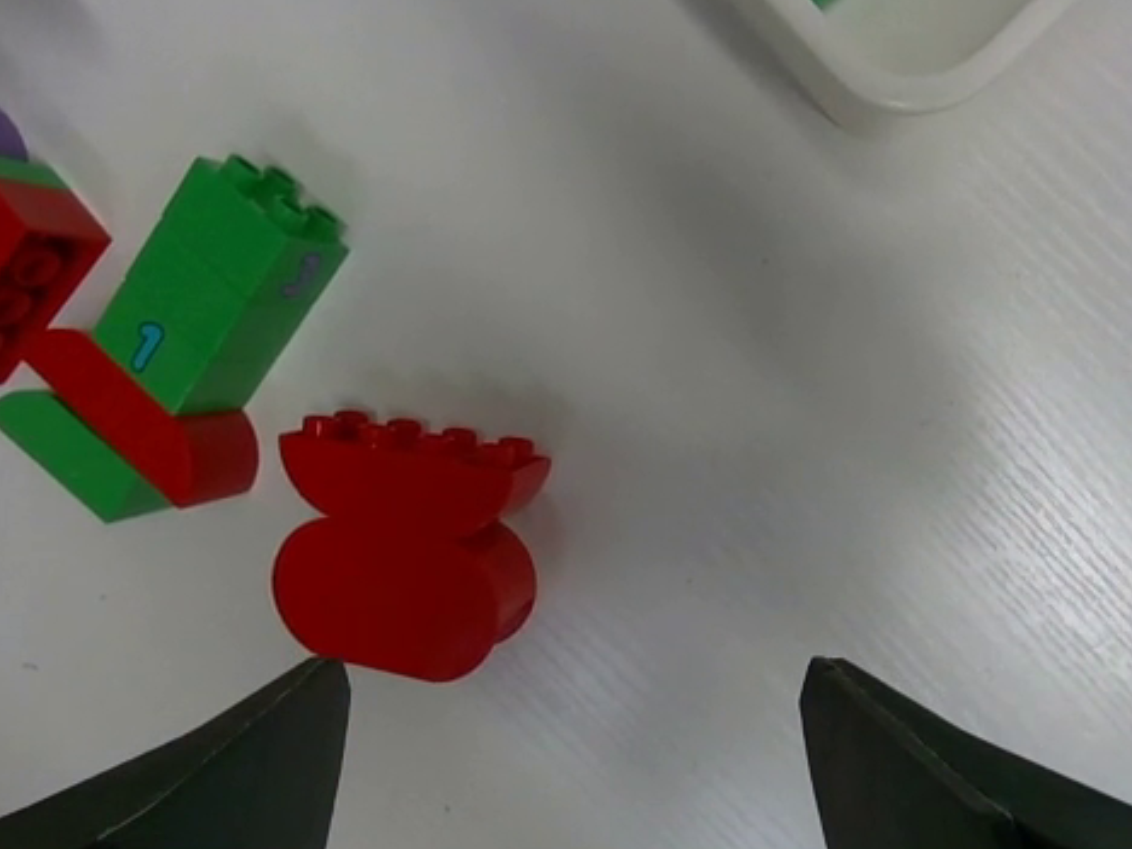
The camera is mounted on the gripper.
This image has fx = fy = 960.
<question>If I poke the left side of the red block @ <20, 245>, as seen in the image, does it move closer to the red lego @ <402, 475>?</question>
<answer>yes</answer>
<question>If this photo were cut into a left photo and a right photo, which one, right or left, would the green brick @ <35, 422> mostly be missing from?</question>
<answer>right</answer>
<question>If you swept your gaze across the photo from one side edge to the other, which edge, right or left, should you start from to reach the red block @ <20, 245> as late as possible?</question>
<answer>right</answer>
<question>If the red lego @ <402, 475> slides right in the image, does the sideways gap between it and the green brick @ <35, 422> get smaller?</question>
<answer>no</answer>
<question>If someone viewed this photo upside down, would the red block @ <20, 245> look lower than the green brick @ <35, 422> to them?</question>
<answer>yes</answer>
